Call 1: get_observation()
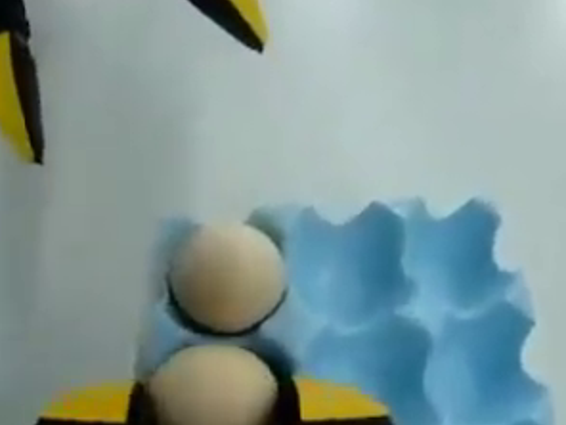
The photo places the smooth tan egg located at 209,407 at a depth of 10 cm.
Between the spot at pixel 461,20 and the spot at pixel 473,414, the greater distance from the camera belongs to the spot at pixel 461,20.
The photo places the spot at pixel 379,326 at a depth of 14 cm.
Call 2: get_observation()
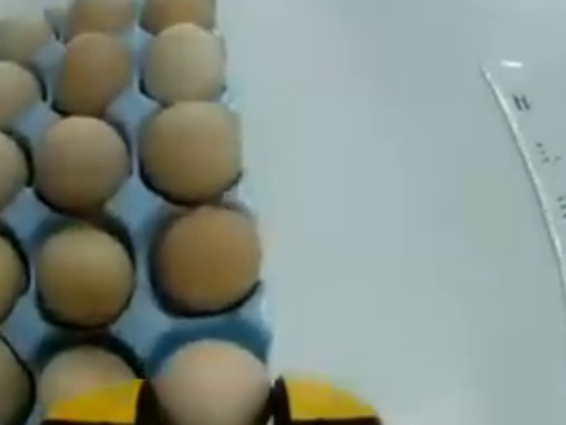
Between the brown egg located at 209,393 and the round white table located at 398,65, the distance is 23 cm.
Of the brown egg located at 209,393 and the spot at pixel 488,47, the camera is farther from the spot at pixel 488,47.
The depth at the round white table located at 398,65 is 25 cm.
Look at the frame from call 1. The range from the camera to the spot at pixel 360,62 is 25 cm.
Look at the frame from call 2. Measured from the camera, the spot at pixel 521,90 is 27 cm away.
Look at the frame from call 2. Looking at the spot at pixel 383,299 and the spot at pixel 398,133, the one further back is the spot at pixel 398,133.
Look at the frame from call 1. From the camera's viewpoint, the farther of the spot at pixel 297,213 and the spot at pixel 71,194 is the spot at pixel 71,194.
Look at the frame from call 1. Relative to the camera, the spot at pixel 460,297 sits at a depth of 15 cm.
